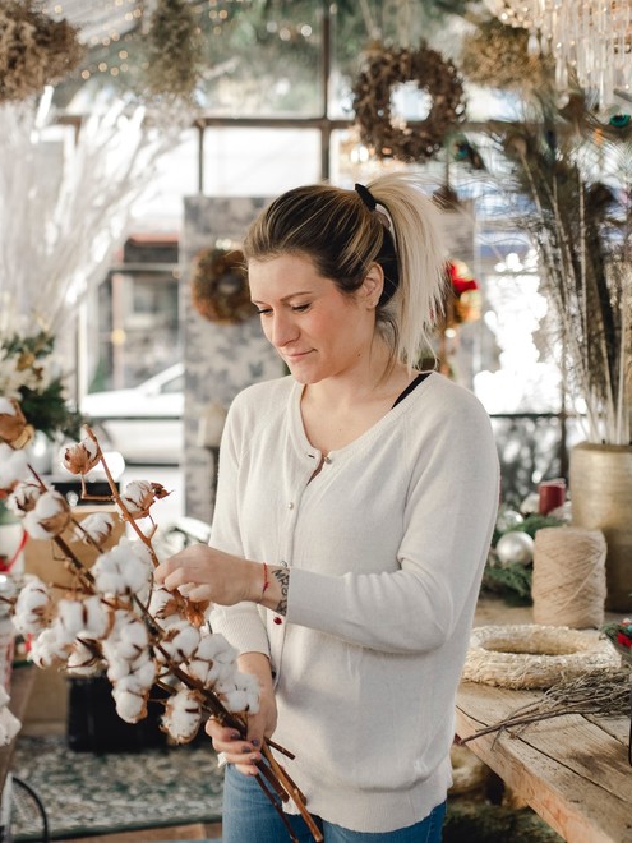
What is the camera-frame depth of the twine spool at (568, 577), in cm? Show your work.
Edge pixels: (568, 526), (569, 628)
Actual span across the view ≈ 22.7 cm
Span in pixels = √((569 - 568)² + (628 - 526)²) = 102 px
Focal length ≈ 1120 px
Depth = focal length · actual span / span in pixels = 1120 · 22.7 / 102 = 249.3 cm
